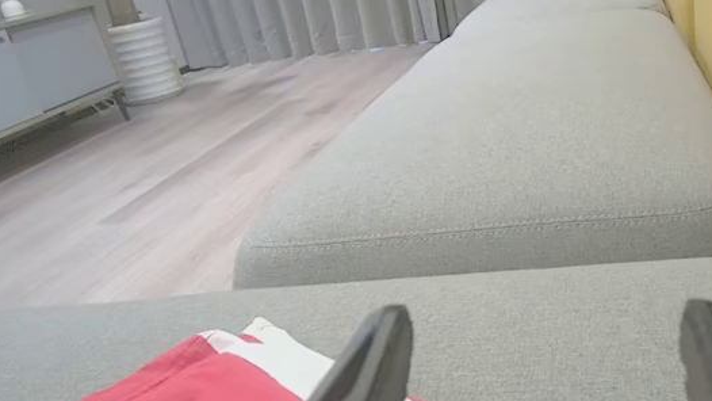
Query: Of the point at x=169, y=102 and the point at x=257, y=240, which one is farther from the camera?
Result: point at x=169, y=102
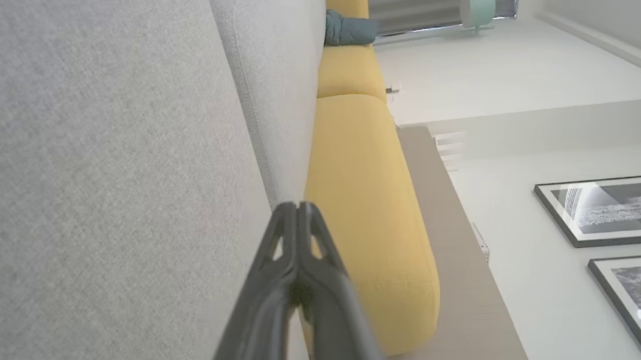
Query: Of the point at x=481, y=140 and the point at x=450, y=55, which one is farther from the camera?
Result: point at x=450, y=55
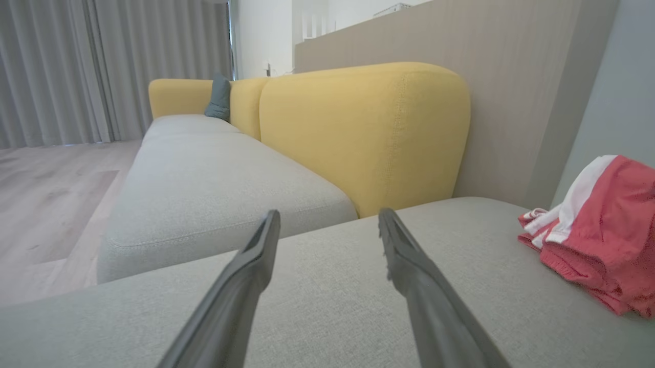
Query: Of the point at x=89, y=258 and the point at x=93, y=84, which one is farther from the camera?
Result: point at x=93, y=84
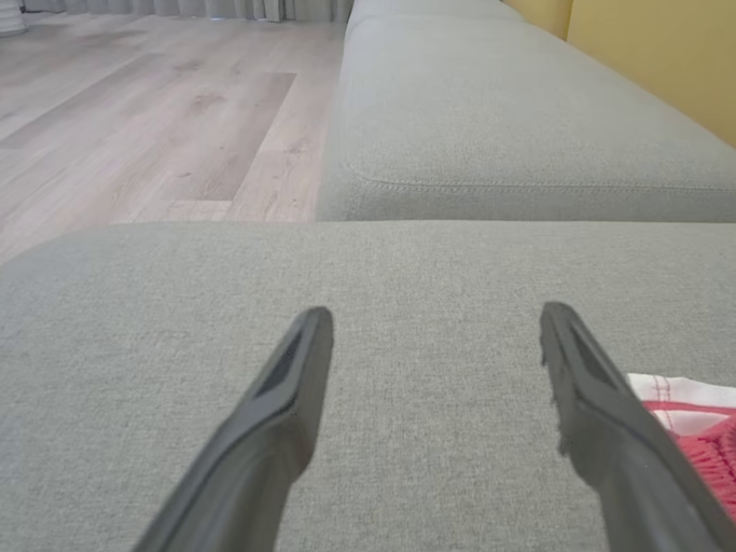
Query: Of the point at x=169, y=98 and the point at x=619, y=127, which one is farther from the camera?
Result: point at x=169, y=98
